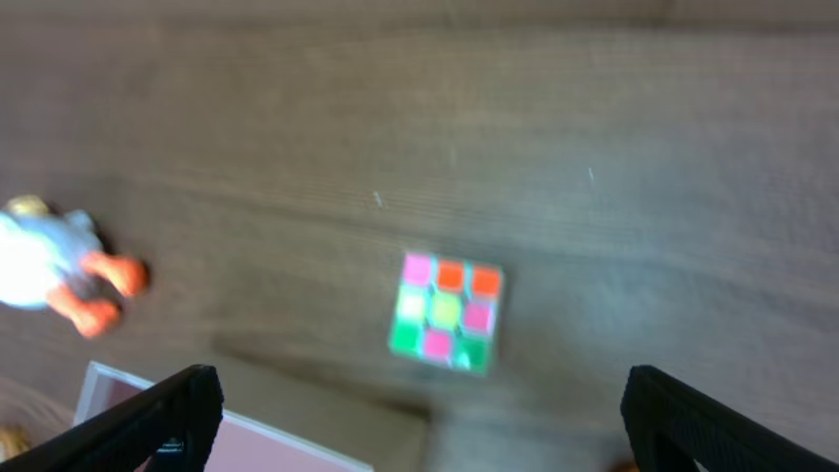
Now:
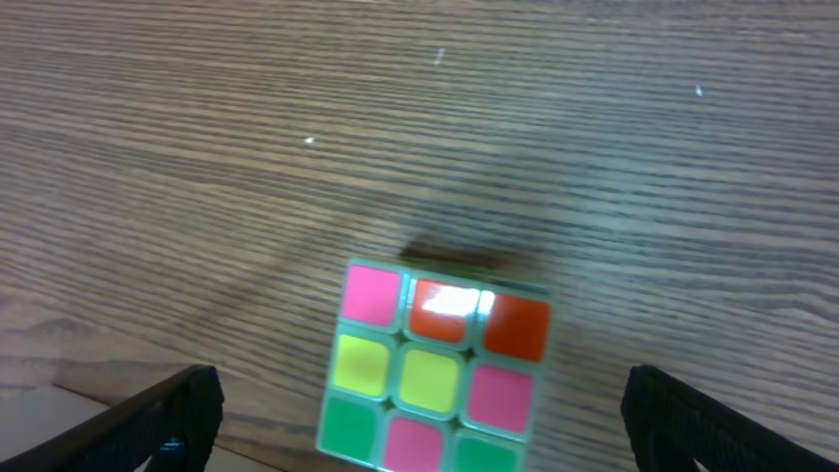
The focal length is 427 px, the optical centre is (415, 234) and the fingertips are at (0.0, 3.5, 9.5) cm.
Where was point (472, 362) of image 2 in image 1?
[465, 301]
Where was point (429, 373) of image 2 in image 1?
[445, 307]
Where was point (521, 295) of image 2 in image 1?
[487, 269]
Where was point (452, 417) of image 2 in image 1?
[456, 327]
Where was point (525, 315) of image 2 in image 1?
[488, 277]
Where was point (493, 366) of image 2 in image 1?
[474, 302]
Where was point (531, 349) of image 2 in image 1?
[491, 293]
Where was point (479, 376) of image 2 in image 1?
[468, 307]
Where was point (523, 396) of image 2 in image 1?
[487, 313]
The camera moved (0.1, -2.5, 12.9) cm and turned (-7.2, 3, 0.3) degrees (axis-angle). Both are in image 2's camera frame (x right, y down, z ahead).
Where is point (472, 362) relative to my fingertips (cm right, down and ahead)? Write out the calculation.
Same point in image 1: (465, 301)
Lens distortion: small
Corrected for the turn = (465, 301) rotated by (7.2, -3, -0.3) degrees = (442, 246)
Shift in y = 246 − 362 = -116 px
Pixels from centre = 246 − 234 = 12 px
Depth = (focal length × move down − pixels from centre × move ahead) ÷ shift = (427 × (-2.5) − 12 × 12.9) ÷ (-116) = (-1067.5 − 154.8) ÷ (-116) = -1222.3 ÷ (-116) = 10.5 cm
Right of the camera = (x − centre x) × depth ÷ focal length = (472 − 415) × 10.5 ÷ 427 = 1.4 cm
Down from the camera = (y − centre y) × depth ÷ focal length = (362 − 234) × 10.5 ÷ 427 = 3.1 cm
From the fingertips = (right, down, depth) − fingertips = (1.4, 3.1, 10.5) − (0.0, 3.5, 9.5) = (1.4, -0.4, 1.0) cm
Would closing now pinch that exact spot? maybe
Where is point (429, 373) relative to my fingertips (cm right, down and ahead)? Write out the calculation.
Same point in image 1: (445, 307)
Lens distortion: small
Corrected for the turn = (445, 307) rotated by (7.2, -3, -0.3) degrees = (423, 252)
Shift in y = 252 − 373 = -121 px
Pixels from centre = 252 − 234 = 18 px
Depth = (focal length × move down − pixels from centre × move ahead) ÷ shift = (427 × (-2.5) − 18 × 12.9) ÷ (-121) = (-1067.5 − 232.2) ÷ (-121) = -1299.7 ÷ (-121) = 10.7 cm
Right of the camera = (x − centre x) × depth ÷ focal length = (429 − 415) × 10.7 ÷ 427 = 0.4 cm
Down from the camera = (y − centre y) × depth ÷ focal length = (373 − 234) × 10.7 ÷ 427 = 3.5 cm
From the fingertips = (right, down, depth) − fingertips = (0.4, 3.5, 10.7) − (0.0, 3.5, 9.5) = (0.4, 0.0, 1.2) cm
Would closing now pinch that exact spot? maybe
